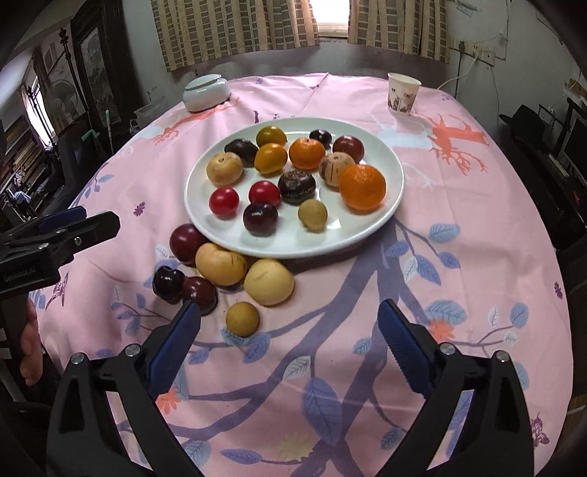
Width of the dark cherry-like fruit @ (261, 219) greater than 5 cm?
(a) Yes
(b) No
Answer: b
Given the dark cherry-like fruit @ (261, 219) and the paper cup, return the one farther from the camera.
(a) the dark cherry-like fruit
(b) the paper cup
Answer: b
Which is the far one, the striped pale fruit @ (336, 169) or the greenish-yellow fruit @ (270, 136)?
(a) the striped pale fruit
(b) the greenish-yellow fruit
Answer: b
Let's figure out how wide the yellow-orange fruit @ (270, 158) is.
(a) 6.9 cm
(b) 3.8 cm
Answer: b
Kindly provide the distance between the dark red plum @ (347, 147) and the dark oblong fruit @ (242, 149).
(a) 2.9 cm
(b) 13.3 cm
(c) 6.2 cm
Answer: b
